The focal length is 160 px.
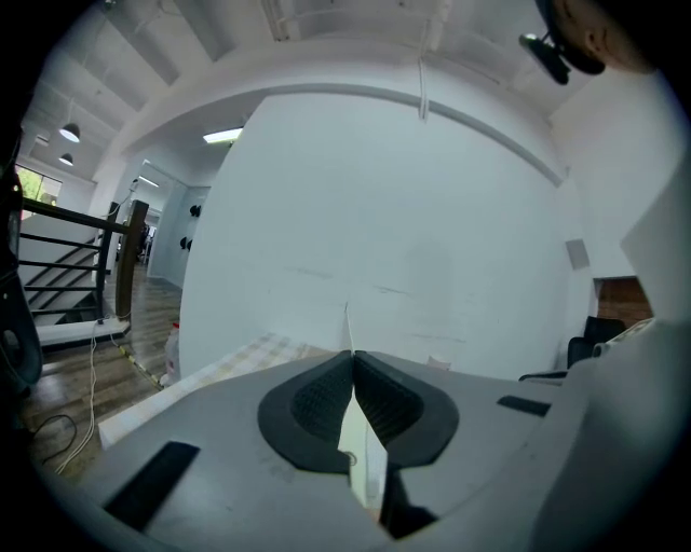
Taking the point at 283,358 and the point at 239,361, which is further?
the point at 283,358

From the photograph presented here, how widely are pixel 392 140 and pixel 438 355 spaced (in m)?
1.00

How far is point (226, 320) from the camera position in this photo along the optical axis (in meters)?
0.62

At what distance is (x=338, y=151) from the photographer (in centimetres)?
64.6

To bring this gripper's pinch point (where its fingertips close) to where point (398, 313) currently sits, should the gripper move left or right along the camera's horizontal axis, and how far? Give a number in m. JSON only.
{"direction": "right", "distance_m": 0.188}

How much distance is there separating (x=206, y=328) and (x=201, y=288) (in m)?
0.20

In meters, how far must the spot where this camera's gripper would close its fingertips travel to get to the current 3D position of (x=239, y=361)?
0.44

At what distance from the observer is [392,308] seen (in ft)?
1.98

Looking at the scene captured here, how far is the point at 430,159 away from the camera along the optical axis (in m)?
0.63

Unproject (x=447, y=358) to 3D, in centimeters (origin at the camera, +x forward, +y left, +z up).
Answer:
(58.4, -42.2, -35.7)

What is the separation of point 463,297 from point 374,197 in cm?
55.9

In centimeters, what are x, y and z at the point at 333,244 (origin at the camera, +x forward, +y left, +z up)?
(62.3, 5.8, 11.9)

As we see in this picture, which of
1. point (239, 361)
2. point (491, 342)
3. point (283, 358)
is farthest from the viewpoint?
point (491, 342)

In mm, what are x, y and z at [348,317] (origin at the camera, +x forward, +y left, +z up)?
(607, -1, -163)

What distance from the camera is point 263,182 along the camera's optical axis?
0.65m

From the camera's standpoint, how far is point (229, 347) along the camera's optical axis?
24.16 inches

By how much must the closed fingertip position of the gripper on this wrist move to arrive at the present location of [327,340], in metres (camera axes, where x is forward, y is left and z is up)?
(0.495, 0.087, -0.202)

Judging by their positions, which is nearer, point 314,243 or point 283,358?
point 283,358

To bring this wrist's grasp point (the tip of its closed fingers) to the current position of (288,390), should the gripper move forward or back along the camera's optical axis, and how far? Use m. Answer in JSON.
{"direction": "back", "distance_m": 0.049}

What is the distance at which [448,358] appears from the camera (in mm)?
583

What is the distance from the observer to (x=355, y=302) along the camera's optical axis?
1.998 feet

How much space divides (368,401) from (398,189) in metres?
0.73

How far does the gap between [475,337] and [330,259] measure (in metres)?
0.71

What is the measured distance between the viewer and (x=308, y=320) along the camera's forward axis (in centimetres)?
61.1

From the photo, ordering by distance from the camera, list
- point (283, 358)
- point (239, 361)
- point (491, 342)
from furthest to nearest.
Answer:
point (491, 342) > point (283, 358) > point (239, 361)

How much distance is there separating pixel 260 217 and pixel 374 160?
22.23 inches
